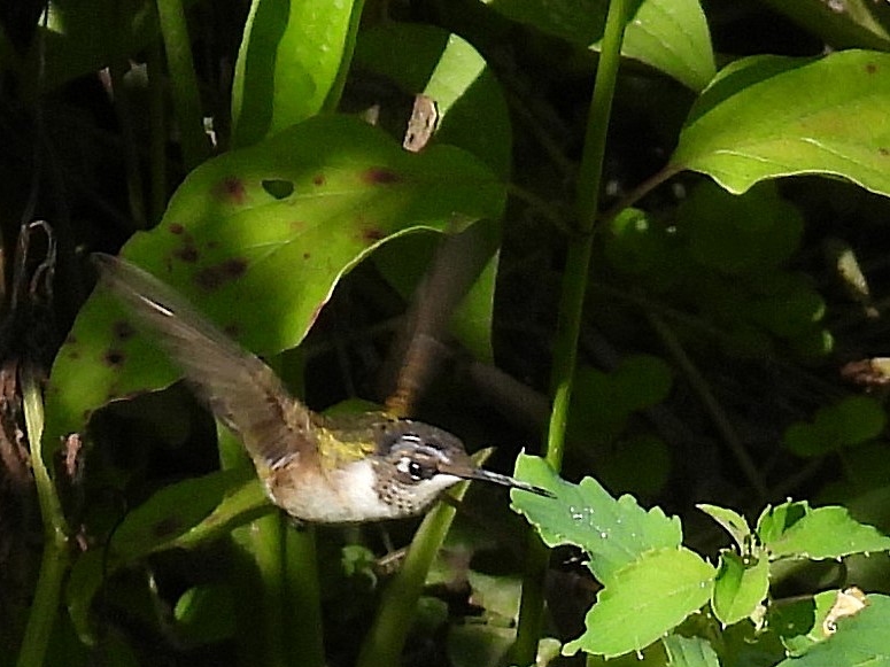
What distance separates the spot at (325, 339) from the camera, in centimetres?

51.9

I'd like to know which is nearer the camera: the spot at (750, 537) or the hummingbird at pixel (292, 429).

spot at (750, 537)

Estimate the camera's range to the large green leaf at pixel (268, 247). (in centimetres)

37.9

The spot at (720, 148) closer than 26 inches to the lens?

Yes

